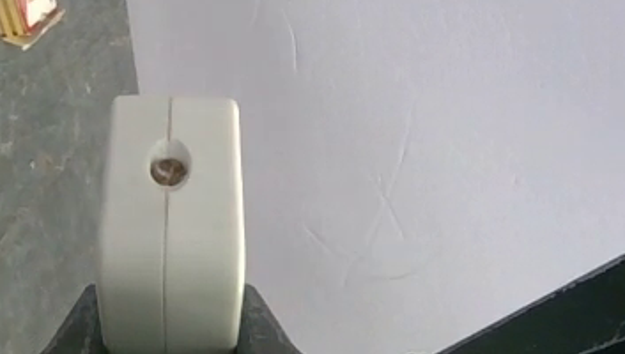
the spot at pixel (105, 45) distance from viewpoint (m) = 0.711
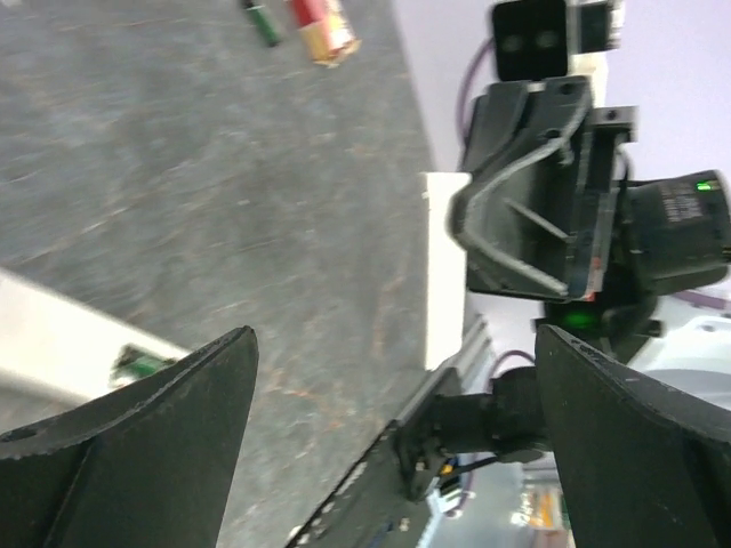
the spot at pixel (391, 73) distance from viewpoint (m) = 0.668
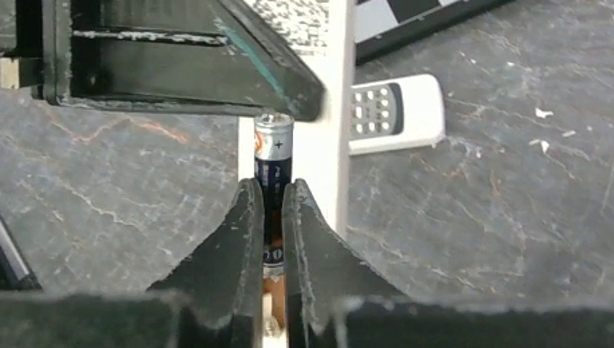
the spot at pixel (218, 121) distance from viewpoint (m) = 0.482
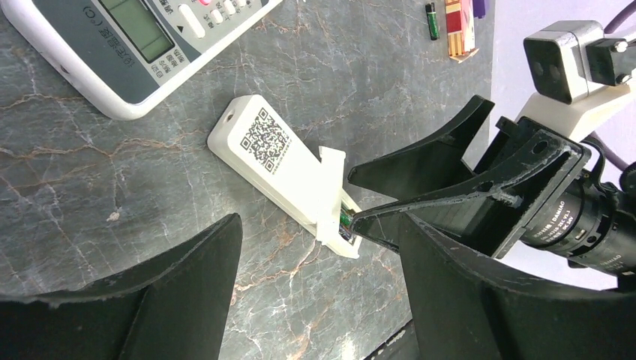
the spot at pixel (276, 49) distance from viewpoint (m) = 0.204
